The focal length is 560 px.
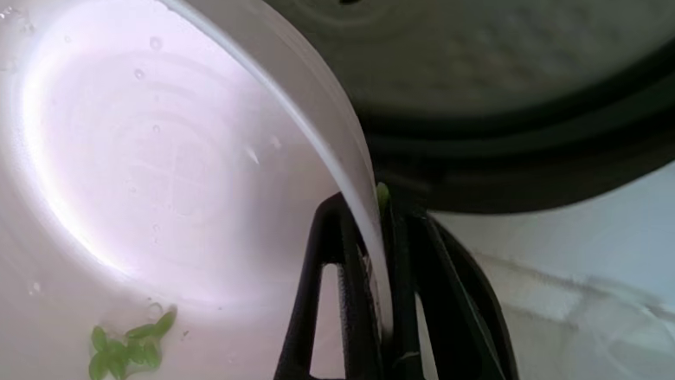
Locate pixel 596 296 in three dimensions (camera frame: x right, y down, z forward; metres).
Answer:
(0.239, 0.098, 0.516)

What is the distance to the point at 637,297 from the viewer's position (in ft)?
1.69

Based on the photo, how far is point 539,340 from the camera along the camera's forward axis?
1.665ft

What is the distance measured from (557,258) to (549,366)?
9.7 cm

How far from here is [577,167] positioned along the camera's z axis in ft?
0.74

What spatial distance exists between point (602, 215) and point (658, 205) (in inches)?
1.62

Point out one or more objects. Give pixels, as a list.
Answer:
- bowl [48,208]

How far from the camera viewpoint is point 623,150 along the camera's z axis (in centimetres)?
21.1

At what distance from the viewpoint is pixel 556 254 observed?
495mm

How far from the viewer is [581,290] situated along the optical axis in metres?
0.52

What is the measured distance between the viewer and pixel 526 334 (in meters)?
0.51

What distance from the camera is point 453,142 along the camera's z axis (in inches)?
10.40

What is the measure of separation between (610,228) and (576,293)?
78mm

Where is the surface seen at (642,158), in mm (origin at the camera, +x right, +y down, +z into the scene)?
(111, -11, 207)
